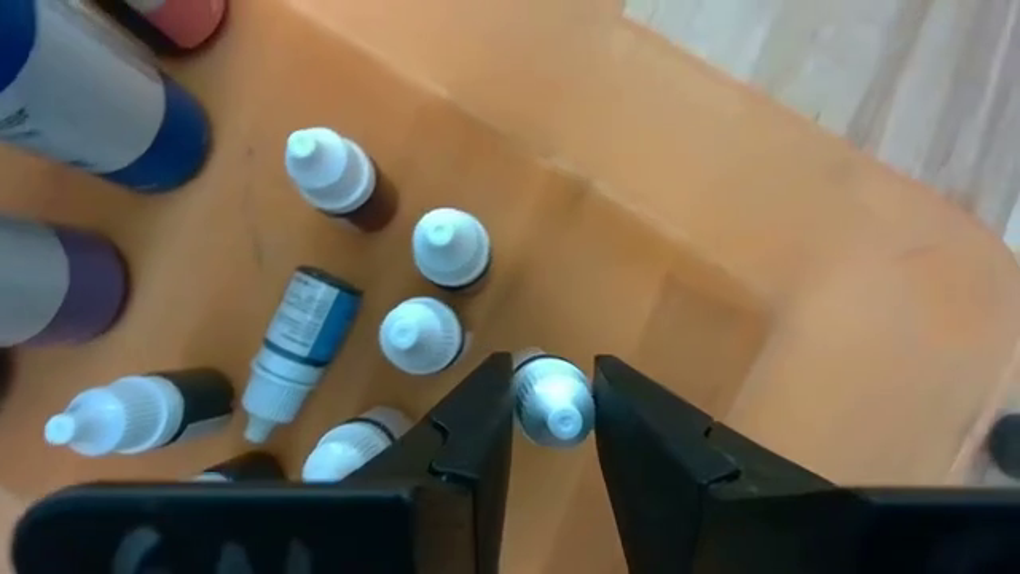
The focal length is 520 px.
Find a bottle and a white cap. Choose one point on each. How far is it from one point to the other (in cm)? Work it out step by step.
Bottle: pixel (129, 416), depth ≈ 11.1 cm
White cap: pixel (419, 329), depth ≈ 10.4 cm
Offset in the image plane ≈ 6.8 cm
Depth offset = 11.1 - 10.4 = 0.7 cm
Total distance = sqrt(offset in the image plane^2 + depth offset^2) = sqrt(6.8^2 + 0.7^2) = 6.8 cm
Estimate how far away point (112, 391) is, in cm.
11.2
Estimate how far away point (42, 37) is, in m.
0.10
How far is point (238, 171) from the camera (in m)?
0.15
